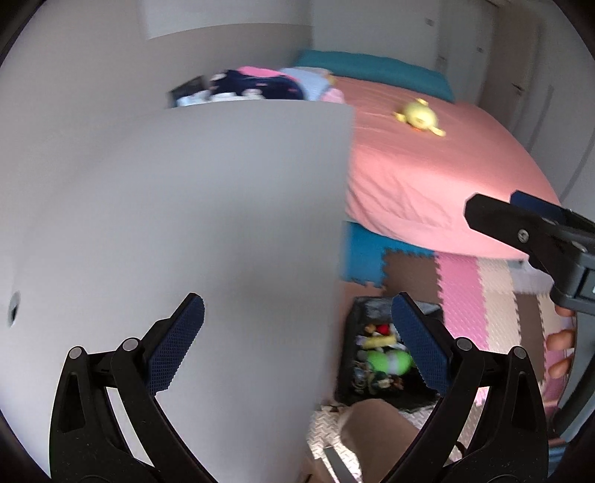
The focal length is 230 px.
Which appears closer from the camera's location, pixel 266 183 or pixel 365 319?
pixel 266 183

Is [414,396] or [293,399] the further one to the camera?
[414,396]

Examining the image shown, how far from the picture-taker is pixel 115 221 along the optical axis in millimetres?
220

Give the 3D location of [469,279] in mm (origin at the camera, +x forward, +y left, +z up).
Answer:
(933, -880, -214)

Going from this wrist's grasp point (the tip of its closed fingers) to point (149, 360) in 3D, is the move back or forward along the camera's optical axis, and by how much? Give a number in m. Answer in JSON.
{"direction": "back", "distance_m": 0.072}

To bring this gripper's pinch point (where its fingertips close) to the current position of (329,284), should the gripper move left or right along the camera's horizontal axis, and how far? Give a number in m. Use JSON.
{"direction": "right", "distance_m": 0.024}

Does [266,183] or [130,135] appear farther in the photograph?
[130,135]

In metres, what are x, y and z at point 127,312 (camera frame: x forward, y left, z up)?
(0.154, 0.151, -0.066)

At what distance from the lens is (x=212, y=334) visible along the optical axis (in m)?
0.15

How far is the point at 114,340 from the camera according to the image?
0.14 meters

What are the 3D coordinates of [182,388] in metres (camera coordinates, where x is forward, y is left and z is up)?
(0.122, 0.083, -0.108)

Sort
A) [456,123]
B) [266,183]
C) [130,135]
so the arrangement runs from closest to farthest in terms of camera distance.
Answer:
[266,183], [130,135], [456,123]

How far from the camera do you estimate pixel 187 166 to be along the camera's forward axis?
0.28 metres

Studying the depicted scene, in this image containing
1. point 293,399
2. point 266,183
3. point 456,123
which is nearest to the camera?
point 293,399

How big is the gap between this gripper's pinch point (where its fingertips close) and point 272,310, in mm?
41

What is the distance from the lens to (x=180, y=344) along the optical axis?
0.268 ft

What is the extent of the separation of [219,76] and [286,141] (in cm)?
51.6

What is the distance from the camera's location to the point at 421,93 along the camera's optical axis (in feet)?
4.66

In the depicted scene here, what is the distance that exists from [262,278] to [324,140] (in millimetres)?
222

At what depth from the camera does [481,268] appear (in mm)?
968

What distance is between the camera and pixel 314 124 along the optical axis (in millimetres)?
337

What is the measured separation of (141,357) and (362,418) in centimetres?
46.5

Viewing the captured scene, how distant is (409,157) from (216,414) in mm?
932

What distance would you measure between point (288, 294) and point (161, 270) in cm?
11.8

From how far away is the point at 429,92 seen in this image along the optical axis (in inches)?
54.82

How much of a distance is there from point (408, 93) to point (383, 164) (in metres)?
1.14

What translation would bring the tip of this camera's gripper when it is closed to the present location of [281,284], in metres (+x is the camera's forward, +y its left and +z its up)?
(0.044, 0.013, -0.001)
